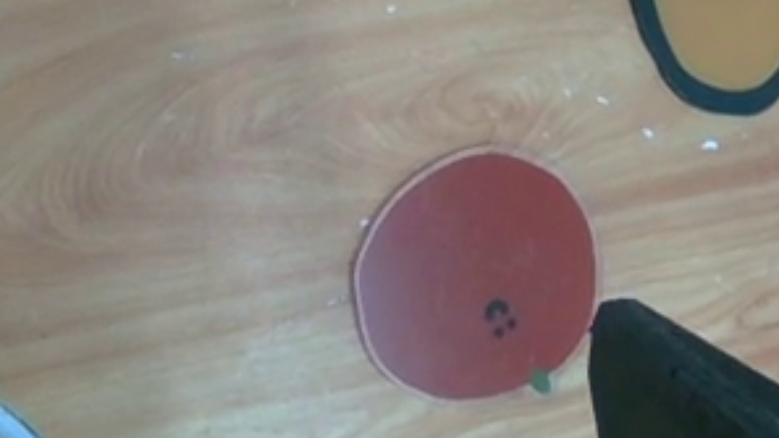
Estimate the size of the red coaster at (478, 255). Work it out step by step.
True size ≈ 7.8 cm
Edges: (476, 150), (476, 397)
Size in pixels = 397 - 150 = 247 px
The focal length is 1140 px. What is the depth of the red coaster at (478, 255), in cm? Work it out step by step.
Depth = focal length * true size / size in pixels = 1140 * 7.8 / 247 = 36.0 cm
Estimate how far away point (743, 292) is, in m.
0.40
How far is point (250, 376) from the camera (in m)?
0.34
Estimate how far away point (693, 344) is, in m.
0.12
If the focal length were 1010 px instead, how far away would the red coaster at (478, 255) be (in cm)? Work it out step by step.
Depth = focal length * true size / size in pixels = 1010 * 7.8 / 247 = 31.9 cm
